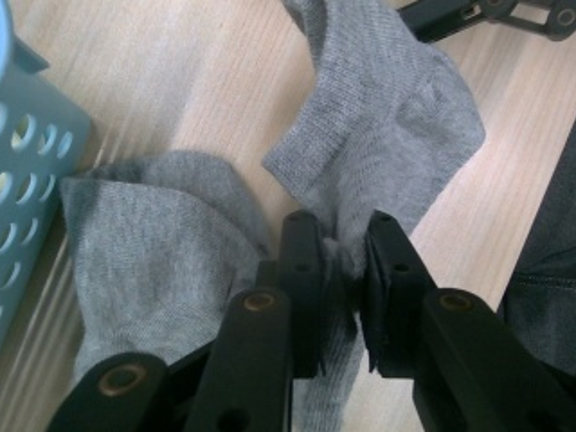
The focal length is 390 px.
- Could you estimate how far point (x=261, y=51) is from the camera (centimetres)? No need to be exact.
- The camera is 16 centimetres from point (x=261, y=51).
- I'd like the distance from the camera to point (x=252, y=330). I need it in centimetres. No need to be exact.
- About 6 centimetres from the camera.
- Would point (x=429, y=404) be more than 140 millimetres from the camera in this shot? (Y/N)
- N
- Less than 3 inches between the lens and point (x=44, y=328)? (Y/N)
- N
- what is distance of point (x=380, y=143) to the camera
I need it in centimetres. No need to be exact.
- Depth: 11 centimetres.
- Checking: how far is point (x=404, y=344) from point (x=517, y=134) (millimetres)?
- Somewhere around 152 millimetres.
